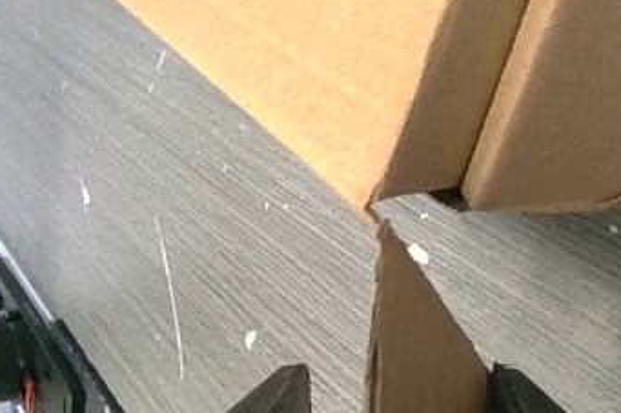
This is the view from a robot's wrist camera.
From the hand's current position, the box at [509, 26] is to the right.
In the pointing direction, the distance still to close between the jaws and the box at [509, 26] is 1.5 cm.
